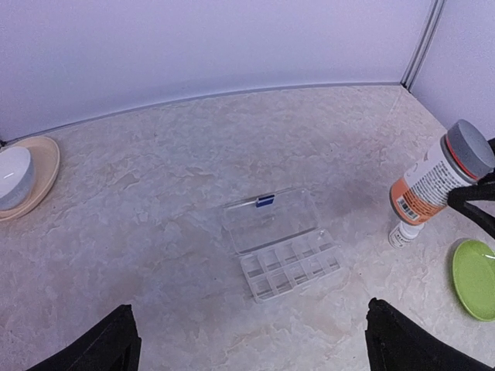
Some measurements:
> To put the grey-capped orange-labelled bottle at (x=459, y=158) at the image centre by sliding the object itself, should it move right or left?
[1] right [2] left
2
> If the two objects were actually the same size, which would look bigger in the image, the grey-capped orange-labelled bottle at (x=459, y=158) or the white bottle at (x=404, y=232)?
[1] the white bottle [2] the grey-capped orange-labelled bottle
2
